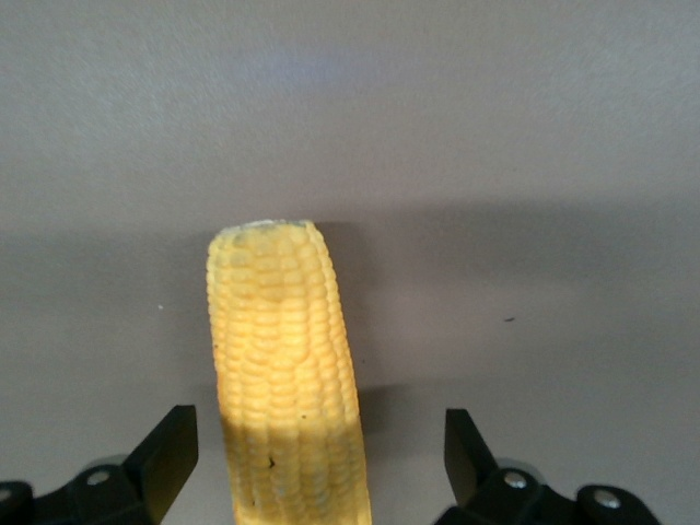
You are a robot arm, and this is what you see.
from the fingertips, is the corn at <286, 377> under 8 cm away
yes
